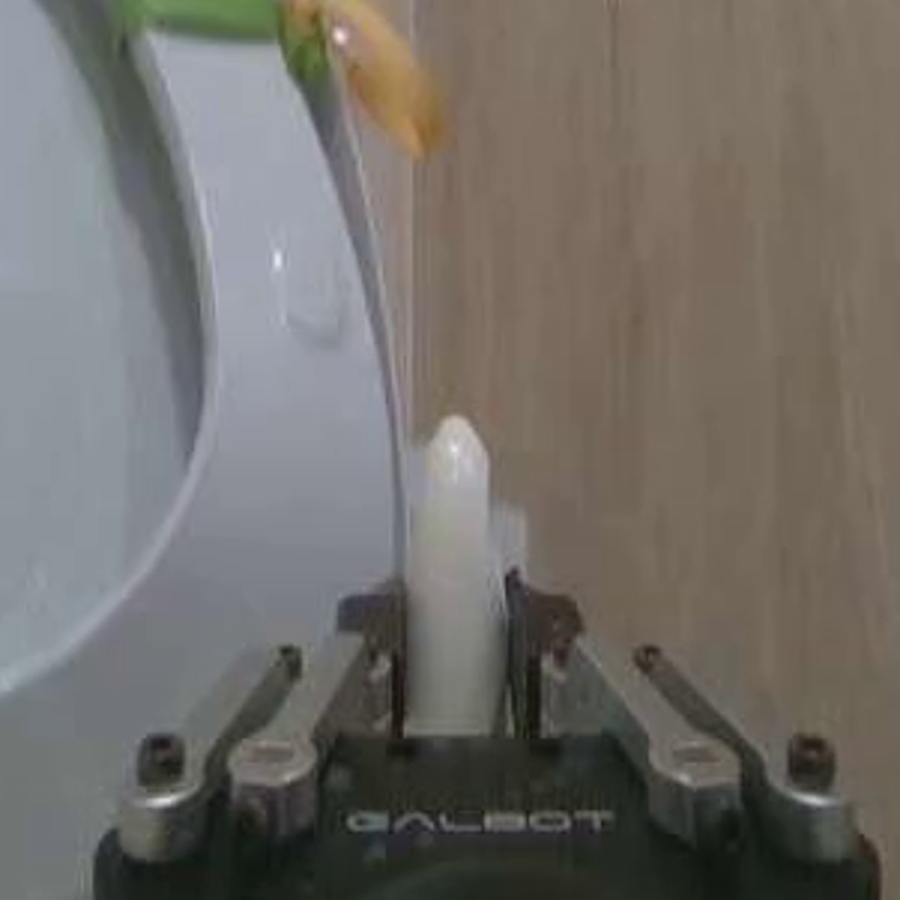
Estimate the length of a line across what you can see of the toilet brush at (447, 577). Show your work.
True span ≈ 1.9 cm
Endpoints: (405, 577), (503, 577)
Apparent span = 503 - 405 = 98 px
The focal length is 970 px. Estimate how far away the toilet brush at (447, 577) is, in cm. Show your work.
Distance = focal length · true span / apparent span = 970 · 1.9 / 98 = 18.8 cm
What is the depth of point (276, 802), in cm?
12.0
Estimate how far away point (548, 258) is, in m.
0.808
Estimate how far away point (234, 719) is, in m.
0.140
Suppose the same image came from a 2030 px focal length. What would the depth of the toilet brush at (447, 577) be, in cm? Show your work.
Distance = focal length · true span / apparent span = 2030 · 1.9 / 98 = 39.4 cm
